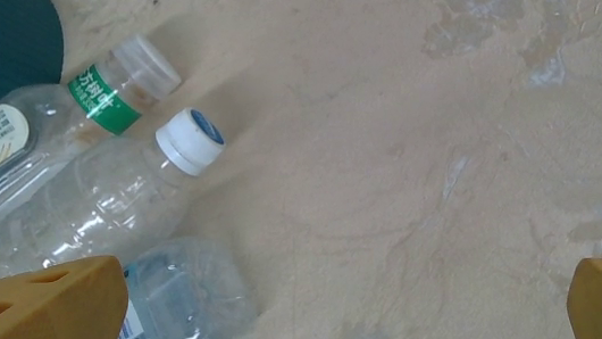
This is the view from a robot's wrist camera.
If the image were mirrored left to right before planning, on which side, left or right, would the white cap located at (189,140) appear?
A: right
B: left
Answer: A
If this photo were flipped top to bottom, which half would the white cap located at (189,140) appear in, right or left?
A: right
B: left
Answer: B
